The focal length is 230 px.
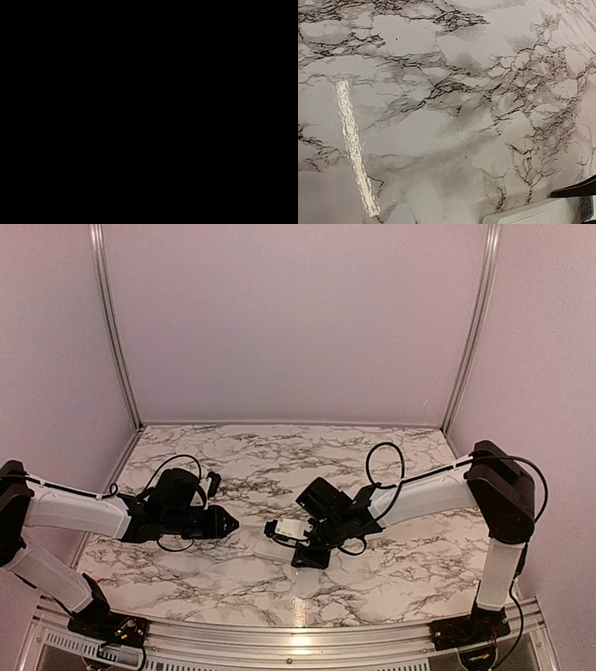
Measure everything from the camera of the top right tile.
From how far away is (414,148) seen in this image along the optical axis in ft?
0.53

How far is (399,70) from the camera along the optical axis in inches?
6.83

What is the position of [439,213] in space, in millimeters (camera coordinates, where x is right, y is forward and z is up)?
(-6, 154, -71)

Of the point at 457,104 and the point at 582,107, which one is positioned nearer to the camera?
the point at 457,104

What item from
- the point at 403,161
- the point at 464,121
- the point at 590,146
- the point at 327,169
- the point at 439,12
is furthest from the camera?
the point at 590,146

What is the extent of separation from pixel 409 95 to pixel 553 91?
0.18 metres

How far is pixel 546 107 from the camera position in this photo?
24.5 cm

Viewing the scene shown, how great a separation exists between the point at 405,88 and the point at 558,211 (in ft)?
0.55

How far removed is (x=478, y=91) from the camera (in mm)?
203

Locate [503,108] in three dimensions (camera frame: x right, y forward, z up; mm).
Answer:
(52, 211, 3)

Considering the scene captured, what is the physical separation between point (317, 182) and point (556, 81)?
27.6 centimetres

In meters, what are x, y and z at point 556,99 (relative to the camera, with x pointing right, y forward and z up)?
(0.131, 0.258, 0.017)

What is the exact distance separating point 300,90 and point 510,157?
176 mm

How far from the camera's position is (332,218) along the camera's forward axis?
12.1cm

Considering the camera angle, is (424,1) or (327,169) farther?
(424,1)

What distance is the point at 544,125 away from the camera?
233 millimetres

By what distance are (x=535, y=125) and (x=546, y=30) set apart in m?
0.16

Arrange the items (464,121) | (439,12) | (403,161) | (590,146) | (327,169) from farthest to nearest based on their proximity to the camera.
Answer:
(590,146), (439,12), (464,121), (403,161), (327,169)

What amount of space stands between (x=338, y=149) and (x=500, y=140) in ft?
0.43

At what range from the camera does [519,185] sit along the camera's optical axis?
0.19 meters

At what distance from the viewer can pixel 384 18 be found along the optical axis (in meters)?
0.18

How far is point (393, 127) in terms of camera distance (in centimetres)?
15.8

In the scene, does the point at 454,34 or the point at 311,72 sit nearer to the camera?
the point at 311,72
